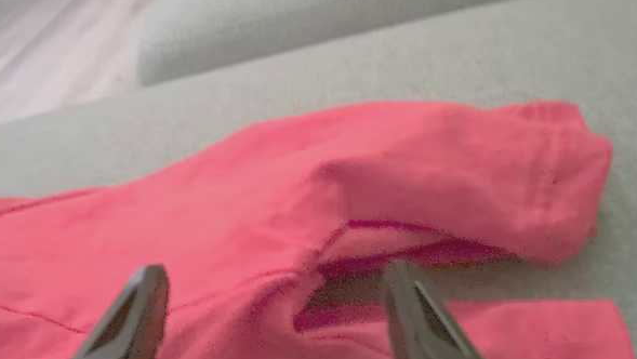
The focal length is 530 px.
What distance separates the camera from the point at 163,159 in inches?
11.28

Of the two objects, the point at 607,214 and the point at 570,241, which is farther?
the point at 607,214

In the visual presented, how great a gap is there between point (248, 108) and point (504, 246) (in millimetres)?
193

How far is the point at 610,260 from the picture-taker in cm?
17.5

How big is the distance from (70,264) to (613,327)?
0.161 m

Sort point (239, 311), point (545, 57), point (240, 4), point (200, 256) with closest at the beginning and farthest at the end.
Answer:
point (239, 311) < point (200, 256) < point (545, 57) < point (240, 4)

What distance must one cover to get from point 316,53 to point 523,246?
0.788 ft

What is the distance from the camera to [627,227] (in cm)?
18.4

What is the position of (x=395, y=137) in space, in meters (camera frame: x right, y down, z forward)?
(0.023, -0.012, 0.164)

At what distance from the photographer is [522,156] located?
0.553 ft

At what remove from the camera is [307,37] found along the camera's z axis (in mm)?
559

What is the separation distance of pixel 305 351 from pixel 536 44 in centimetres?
23.9

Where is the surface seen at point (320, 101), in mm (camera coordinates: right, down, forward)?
(1, -43, 301)

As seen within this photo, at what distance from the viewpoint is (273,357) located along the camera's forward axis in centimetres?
12.7

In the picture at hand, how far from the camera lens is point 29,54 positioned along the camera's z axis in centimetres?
182.7

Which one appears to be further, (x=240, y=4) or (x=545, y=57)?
(x=240, y=4)

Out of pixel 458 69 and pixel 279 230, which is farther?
pixel 458 69

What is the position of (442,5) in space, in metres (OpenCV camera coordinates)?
(0.117, -0.164, 0.541)

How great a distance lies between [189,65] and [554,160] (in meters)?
0.475

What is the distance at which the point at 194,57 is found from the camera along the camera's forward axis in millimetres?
577

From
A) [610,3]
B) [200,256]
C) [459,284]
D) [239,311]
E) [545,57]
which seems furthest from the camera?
[610,3]

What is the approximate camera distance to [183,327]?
0.121 metres
